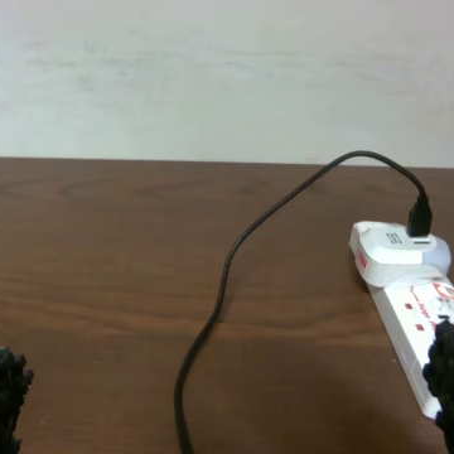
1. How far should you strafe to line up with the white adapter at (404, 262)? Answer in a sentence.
Measured left/right from the fingertips, the white adapter at (404, 262) sits 6.0 inches right.
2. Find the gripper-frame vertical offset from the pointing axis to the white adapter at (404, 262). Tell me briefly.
Move 3.5 inches down.
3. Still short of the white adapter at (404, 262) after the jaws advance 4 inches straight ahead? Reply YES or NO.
YES
